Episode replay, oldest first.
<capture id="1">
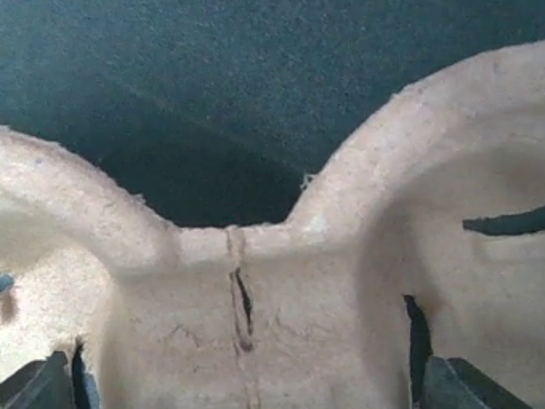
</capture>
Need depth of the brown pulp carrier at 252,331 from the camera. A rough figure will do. That's 8 centimetres.
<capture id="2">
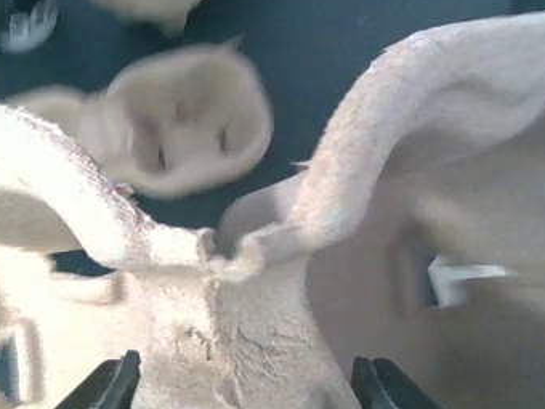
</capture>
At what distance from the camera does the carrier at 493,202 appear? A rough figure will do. That's 14 centimetres.
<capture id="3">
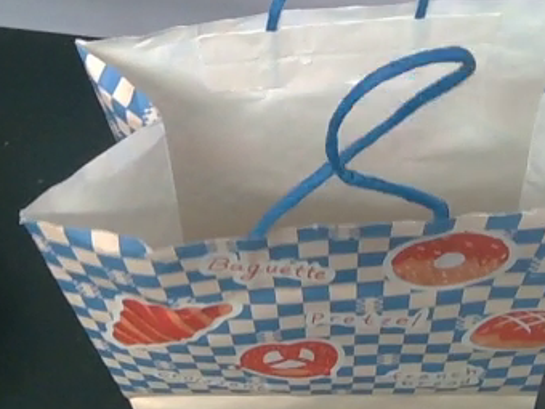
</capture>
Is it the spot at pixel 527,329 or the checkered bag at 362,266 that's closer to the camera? The checkered bag at 362,266 is in front.
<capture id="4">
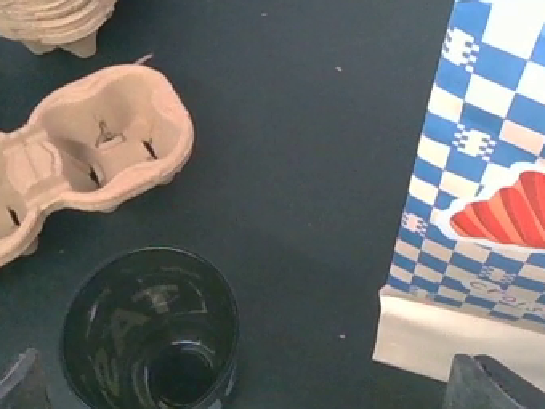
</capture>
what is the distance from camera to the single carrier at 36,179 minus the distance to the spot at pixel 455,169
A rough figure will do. About 19 centimetres further away.
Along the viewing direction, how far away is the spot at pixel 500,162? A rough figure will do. About 19 centimetres from the camera.
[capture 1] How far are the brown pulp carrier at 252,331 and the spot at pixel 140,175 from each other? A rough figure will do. It's about 5 centimetres.
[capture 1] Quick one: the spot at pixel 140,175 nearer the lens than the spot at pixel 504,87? No
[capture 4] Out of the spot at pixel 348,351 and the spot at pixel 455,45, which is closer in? It looks like the spot at pixel 455,45 is nearer.
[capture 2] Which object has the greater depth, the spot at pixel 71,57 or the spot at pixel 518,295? The spot at pixel 71,57, I'd say.
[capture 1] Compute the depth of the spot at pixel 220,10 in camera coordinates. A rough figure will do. The camera is 11 centimetres from the spot at pixel 220,10.
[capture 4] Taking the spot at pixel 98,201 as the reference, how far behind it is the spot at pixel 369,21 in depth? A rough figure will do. Something like 13 centimetres.
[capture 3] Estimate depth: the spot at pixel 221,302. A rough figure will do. 28 centimetres, roughly.
